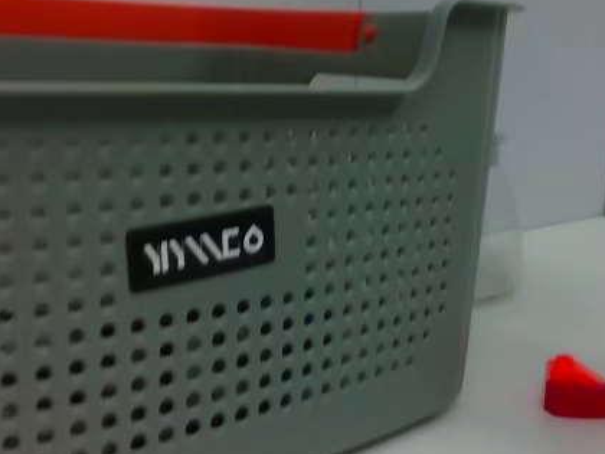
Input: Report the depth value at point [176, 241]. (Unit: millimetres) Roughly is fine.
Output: The camera is 291 mm from point [176, 241].
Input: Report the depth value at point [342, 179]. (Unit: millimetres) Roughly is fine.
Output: The camera is 333 mm from point [342, 179].
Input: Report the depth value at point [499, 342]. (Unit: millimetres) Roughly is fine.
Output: The camera is 534 mm from point [499, 342].
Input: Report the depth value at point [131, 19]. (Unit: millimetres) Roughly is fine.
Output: The camera is 536 mm from point [131, 19].
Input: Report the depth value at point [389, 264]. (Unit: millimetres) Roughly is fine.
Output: The camera is 360 mm from point [389, 264].
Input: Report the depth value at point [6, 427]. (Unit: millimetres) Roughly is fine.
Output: The camera is 271 mm from point [6, 427].
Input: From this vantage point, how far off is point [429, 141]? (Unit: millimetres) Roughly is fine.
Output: 363 mm, roughly.
